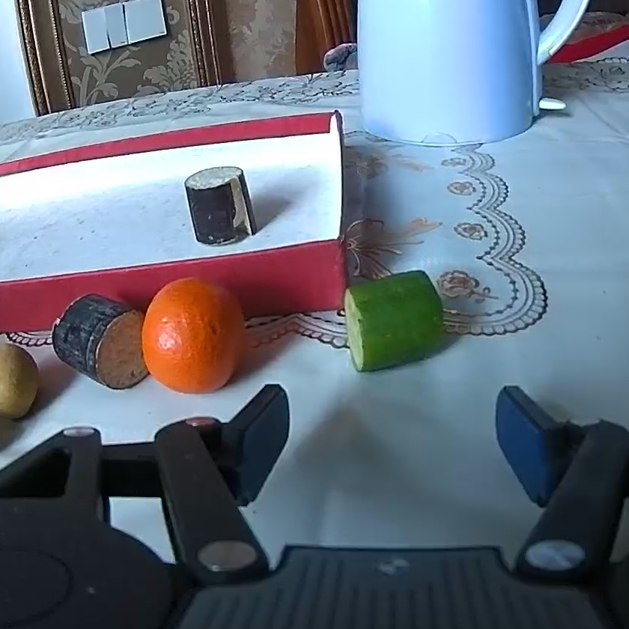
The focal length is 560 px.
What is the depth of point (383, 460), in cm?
17.0
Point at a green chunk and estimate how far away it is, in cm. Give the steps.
Location: (394, 315)
Opposite edges: (347, 330), (442, 309)
Size in the image = √((442 - 347)² + (330 - 309)²) = 97 px
Physical size ≈ 3.5 cm
Depth = focal length × physical size / size in the image = 560 × 3.5 / 97 = 20.2 cm
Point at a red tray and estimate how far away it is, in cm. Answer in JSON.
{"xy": [32, 234], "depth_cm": 33.7}
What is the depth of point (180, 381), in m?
0.19
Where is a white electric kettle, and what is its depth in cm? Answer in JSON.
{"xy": [452, 45], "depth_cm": 40.4}
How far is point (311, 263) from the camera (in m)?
0.23
